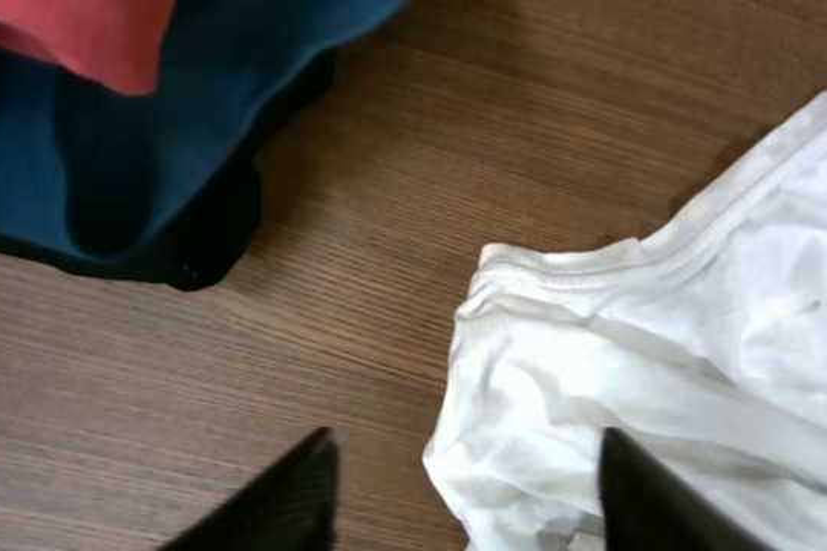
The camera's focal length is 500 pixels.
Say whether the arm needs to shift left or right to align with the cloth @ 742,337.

Right

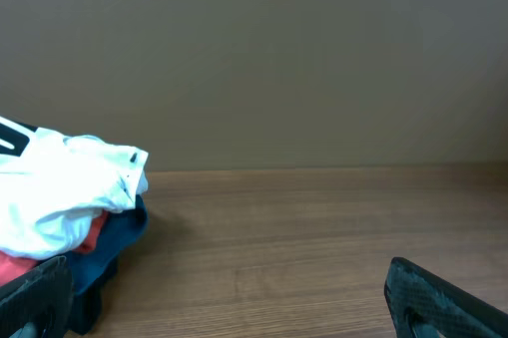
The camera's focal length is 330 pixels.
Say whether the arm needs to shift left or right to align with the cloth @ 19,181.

Left

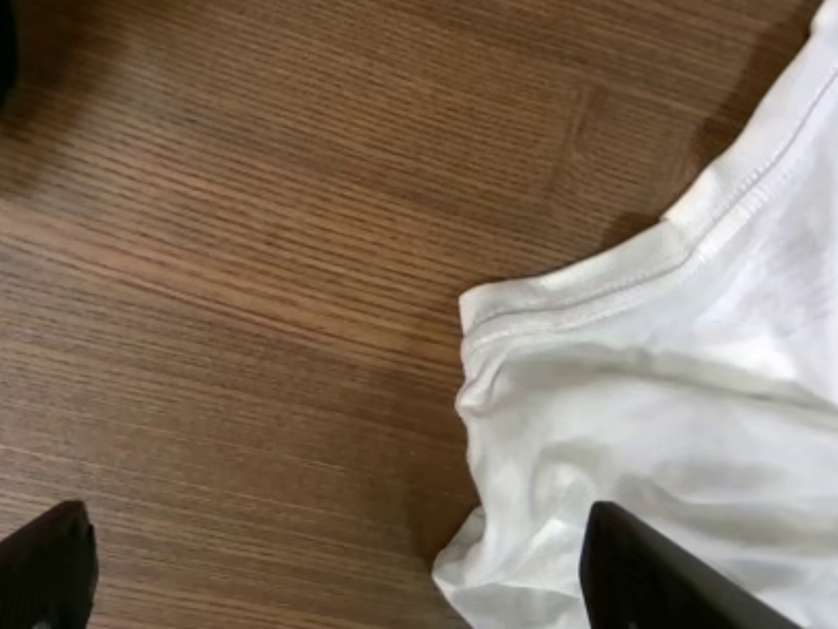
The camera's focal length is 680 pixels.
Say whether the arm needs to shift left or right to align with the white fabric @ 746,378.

Right

